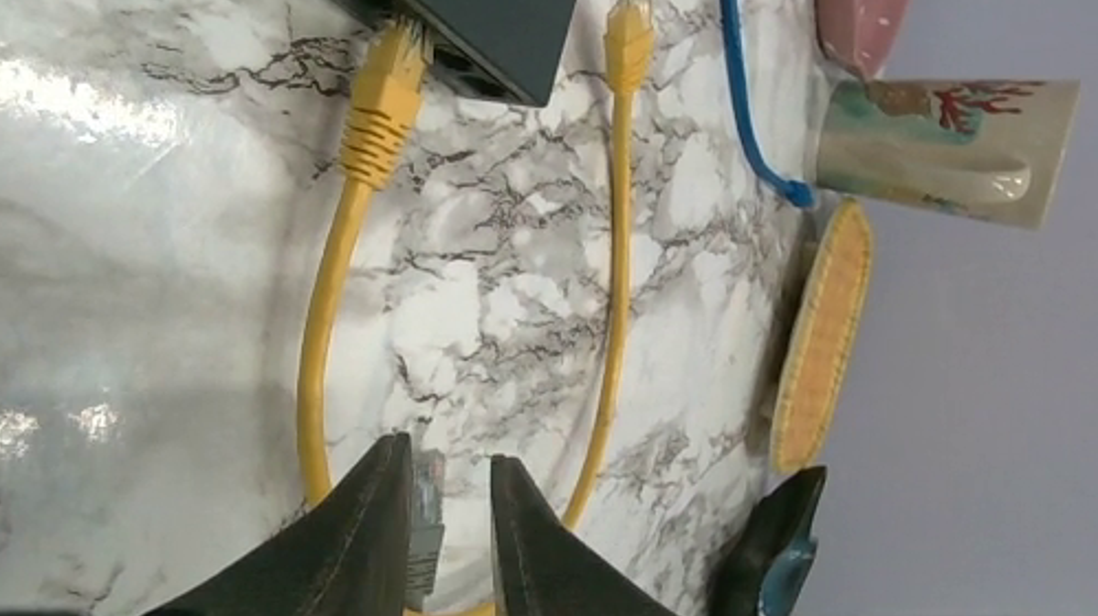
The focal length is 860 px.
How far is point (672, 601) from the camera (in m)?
0.53
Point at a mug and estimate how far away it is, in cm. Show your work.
Pixel: (969, 148)
Edges: (826, 114), (1060, 156)
Apparent size = √((1060 − 826)² + (156 − 114)²) = 238 px
Actual size ≈ 13.6 cm
Depth = focal length × actual size ÷ apparent size = 860 × 13.6 ÷ 238 = 49.1 cm
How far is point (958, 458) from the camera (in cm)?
70.0
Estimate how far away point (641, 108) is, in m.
0.32
